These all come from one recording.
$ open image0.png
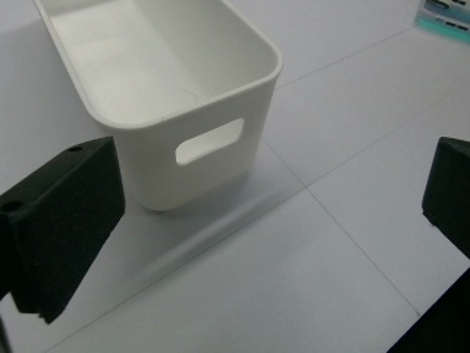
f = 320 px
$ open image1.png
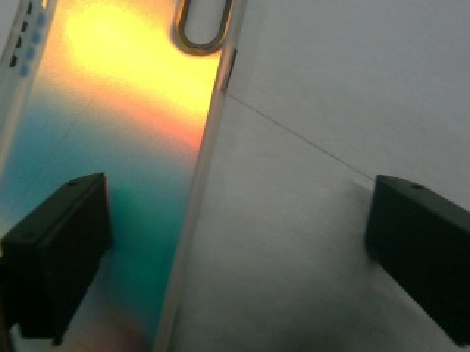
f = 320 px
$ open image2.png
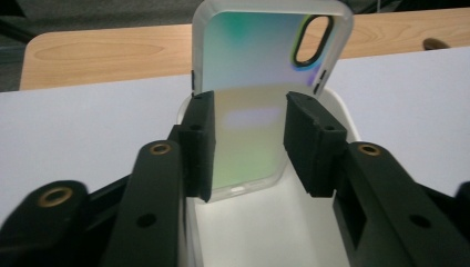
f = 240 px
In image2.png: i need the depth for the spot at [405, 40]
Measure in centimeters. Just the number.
36.3
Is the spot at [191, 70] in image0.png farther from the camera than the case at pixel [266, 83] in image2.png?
yes
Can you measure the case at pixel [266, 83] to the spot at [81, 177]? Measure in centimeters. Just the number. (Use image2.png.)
16.6
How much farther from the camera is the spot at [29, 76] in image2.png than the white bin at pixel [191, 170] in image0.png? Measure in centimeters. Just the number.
6.6
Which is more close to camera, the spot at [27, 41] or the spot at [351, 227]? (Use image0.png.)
spot at [351, 227]
